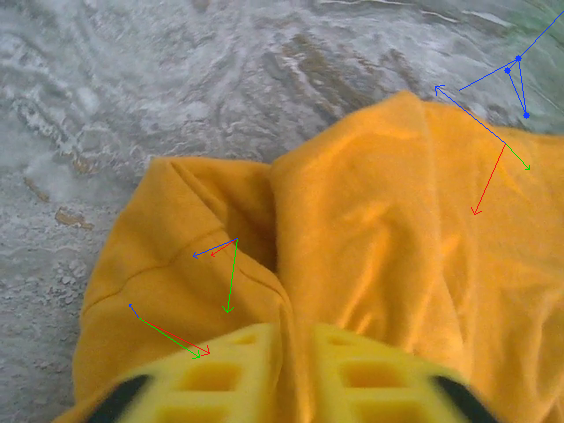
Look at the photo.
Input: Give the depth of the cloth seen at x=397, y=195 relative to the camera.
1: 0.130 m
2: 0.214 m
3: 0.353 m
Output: 1
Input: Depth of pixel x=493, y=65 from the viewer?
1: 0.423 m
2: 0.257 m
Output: 2
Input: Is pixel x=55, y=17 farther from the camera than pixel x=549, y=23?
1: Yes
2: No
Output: 2
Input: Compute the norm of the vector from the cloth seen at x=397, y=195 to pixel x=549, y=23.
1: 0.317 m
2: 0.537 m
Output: 1
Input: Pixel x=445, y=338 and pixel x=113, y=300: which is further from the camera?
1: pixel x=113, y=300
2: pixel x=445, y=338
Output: 2
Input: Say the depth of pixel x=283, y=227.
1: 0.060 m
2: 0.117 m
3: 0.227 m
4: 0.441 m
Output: 2
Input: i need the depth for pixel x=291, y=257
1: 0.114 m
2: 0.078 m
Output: 1
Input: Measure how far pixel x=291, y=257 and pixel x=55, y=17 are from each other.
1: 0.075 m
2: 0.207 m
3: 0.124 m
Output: 3
